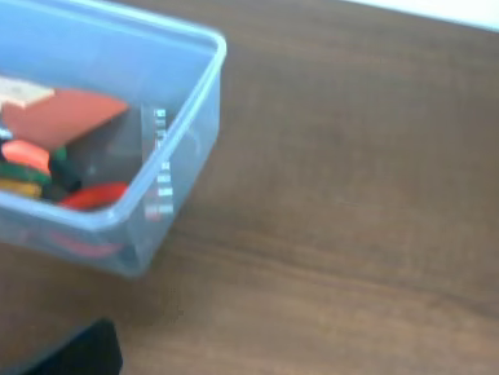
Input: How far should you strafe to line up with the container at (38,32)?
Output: left: 25.2cm
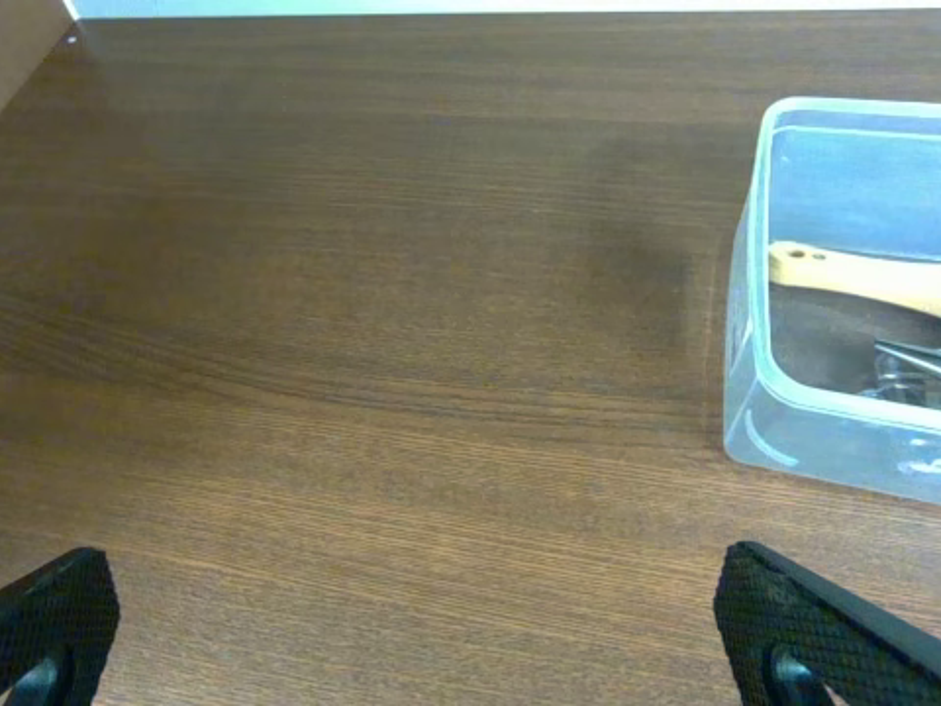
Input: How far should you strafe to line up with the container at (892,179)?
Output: right: 26.9cm
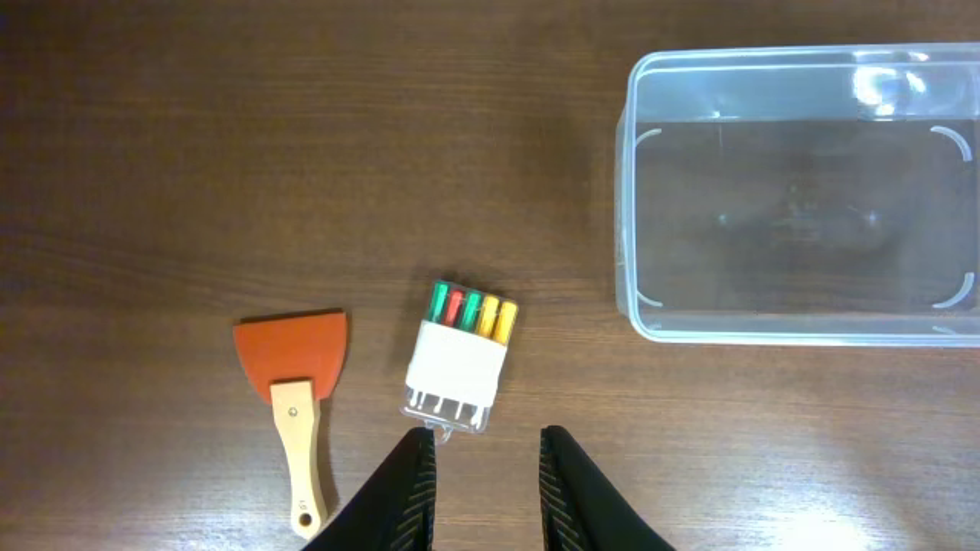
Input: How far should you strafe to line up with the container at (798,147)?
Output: right: 25.3cm
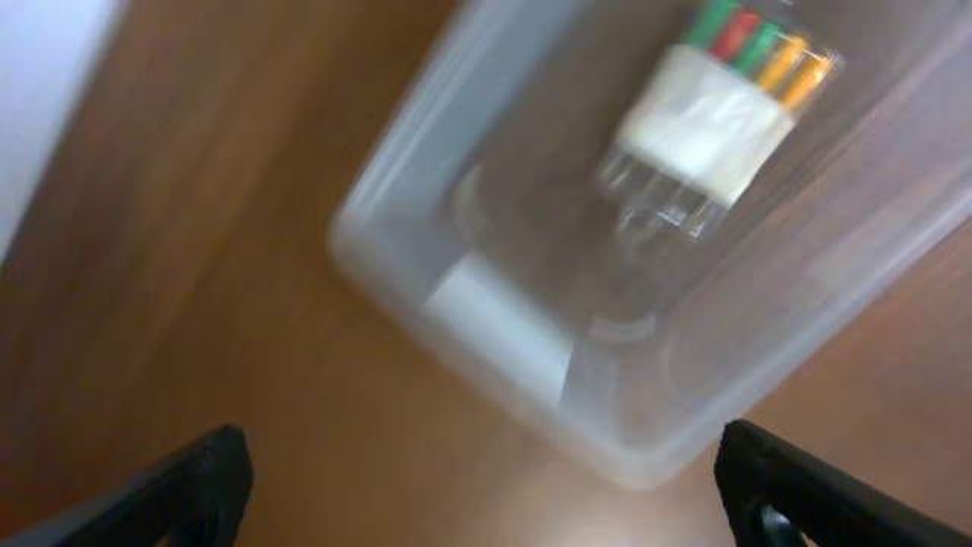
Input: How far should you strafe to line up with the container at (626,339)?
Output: right: 8.9cm
